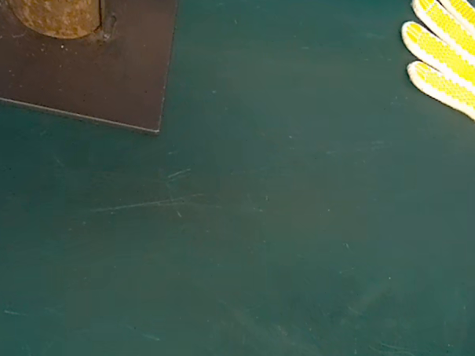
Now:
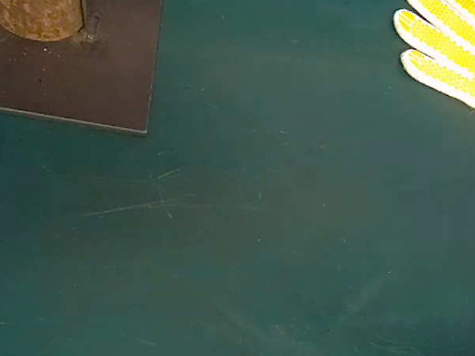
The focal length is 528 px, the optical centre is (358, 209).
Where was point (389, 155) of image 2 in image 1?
[392, 164]
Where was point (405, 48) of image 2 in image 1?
[412, 59]
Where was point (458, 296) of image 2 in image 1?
[455, 304]
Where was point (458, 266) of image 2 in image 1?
[457, 275]
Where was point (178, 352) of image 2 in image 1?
[183, 348]
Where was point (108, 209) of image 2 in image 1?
[119, 205]
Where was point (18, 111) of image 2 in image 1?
[34, 106]
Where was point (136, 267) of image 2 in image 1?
[144, 263]
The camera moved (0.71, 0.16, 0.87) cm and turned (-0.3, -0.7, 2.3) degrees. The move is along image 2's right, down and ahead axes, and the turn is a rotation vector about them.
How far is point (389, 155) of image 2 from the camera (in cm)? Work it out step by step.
In image 1: (392, 164)
Lens distortion: small
Corrected for the turn = (392, 164) rotated by (0.3, 0.7, -2.3) degrees = (397, 160)
Disparity in x = 397 − 389 = 8 px, too small to triangulate
Depth ≈ 39.0 cm
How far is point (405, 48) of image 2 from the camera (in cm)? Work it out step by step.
In image 1: (412, 59)
Lens distortion: small, but non-square pixels can throw off triangulation
Depth ≈ 43.4 cm
